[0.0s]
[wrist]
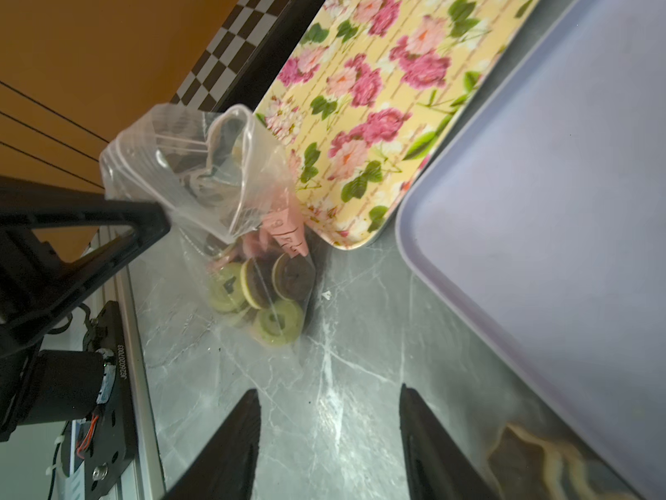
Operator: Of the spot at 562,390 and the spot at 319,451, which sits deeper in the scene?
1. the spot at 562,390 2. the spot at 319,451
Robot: 2
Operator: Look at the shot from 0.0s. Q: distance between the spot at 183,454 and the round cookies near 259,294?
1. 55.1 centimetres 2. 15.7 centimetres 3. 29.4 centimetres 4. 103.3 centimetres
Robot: 2
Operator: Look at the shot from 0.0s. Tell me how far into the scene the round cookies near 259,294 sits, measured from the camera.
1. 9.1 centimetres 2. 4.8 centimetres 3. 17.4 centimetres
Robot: 3
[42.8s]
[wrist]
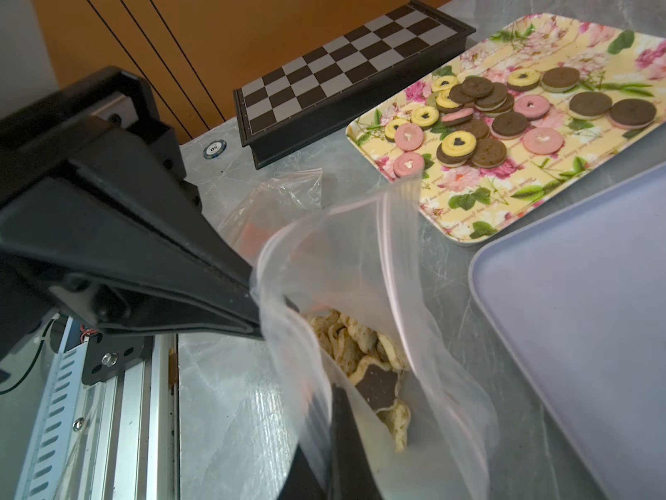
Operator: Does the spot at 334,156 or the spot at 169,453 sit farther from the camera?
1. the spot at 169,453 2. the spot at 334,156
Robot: 2
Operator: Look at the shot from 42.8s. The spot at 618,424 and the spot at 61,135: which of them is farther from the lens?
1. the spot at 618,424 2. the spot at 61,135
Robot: 1
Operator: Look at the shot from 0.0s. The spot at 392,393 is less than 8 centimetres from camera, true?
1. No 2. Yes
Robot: 1
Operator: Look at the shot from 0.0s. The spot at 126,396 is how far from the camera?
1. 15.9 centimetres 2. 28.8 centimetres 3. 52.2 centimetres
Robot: 2
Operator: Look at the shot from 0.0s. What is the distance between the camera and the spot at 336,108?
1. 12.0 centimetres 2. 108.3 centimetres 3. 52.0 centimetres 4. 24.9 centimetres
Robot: 4
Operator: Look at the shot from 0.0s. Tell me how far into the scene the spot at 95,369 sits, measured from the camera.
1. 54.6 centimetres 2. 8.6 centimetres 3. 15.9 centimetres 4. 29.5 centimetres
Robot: 4
